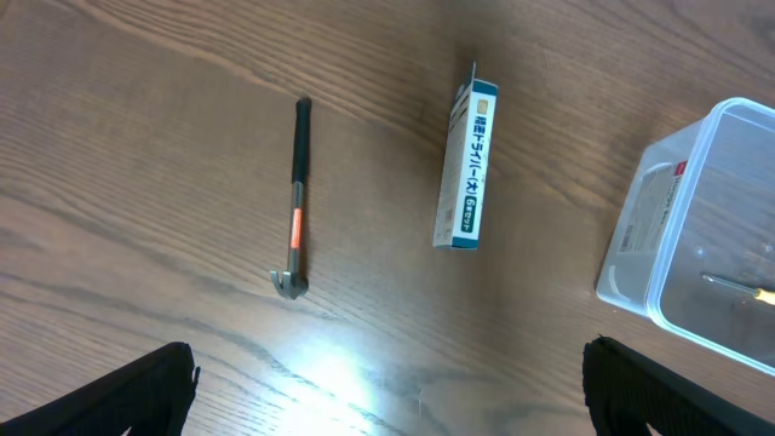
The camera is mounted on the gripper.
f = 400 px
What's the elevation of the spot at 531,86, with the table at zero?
about 0 millimeters
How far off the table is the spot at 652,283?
about 95 millimeters
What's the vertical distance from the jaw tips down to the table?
about 277 millimeters
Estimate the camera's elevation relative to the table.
about 375 millimeters
